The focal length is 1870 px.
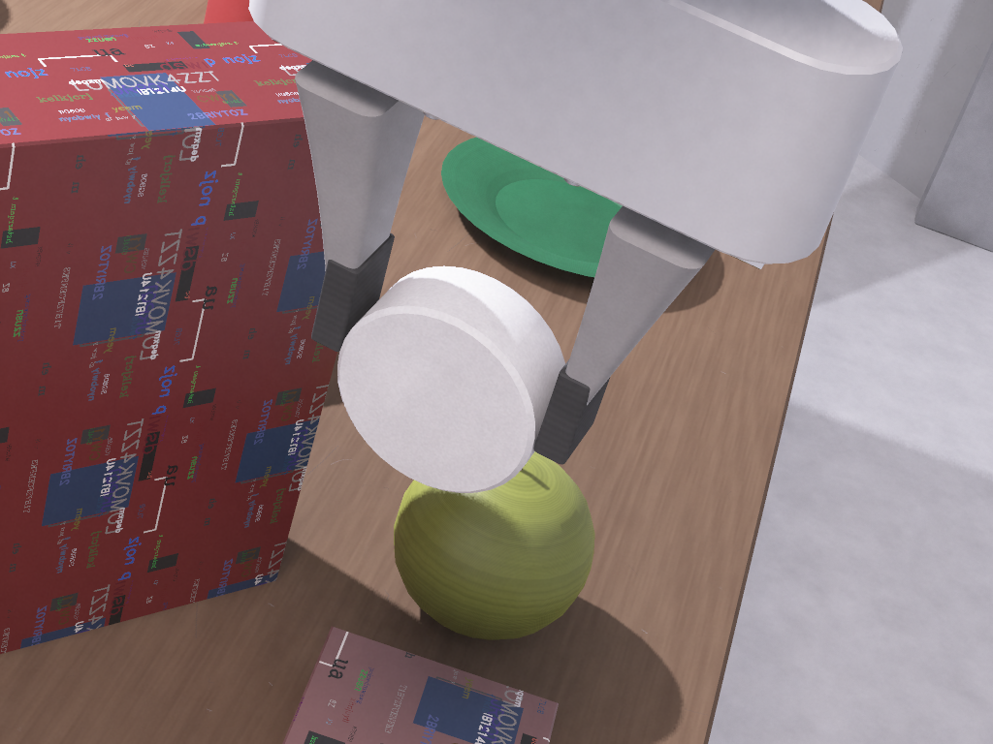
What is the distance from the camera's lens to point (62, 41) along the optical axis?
582 millimetres

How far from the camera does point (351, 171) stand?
41.8 cm

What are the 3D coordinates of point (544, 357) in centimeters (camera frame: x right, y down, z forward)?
(1.1, -0.3, 44.3)

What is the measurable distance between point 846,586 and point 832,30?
6.491ft

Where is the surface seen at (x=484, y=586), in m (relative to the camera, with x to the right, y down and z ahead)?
(-0.004, 0.078, 0.681)

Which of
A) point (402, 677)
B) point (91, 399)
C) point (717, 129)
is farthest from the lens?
point (402, 677)

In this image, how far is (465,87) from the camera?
15.32 inches

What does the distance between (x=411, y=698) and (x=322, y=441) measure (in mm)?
181

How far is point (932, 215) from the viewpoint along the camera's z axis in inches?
124.36

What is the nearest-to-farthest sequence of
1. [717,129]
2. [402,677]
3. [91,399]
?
[717,129], [91,399], [402,677]

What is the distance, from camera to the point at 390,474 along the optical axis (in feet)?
2.60

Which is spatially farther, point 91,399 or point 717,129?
point 91,399

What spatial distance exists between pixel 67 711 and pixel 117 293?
15.4cm

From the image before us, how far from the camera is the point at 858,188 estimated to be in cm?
323.5

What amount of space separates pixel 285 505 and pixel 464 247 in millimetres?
301

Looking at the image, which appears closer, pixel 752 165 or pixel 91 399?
pixel 752 165

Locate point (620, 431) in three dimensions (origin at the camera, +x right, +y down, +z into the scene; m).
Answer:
(0.057, 0.028, 0.865)

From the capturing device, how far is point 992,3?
3.09 meters

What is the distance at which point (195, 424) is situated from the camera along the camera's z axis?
637mm

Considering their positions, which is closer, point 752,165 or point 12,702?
point 752,165

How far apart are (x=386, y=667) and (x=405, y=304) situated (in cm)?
24.7

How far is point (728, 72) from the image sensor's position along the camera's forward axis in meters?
0.36
